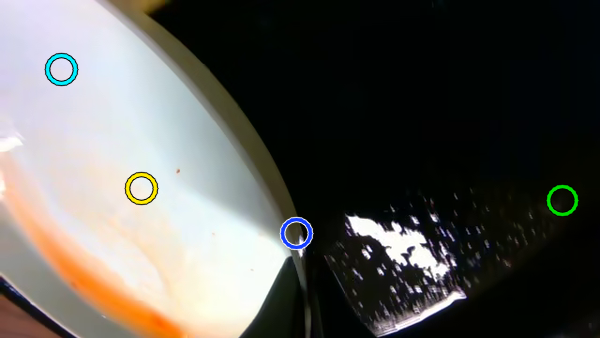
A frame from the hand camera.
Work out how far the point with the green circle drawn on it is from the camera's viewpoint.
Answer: approx. 8.9 centimetres
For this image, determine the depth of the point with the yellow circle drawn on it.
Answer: approx. 11.6 centimetres
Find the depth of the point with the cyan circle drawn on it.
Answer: approx. 10.5 centimetres
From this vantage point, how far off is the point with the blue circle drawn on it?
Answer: approx. 10.1 centimetres
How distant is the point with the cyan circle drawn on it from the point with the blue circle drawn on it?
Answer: approx. 9.9 centimetres
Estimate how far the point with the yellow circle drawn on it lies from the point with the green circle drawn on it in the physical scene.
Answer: approx. 14.1 centimetres
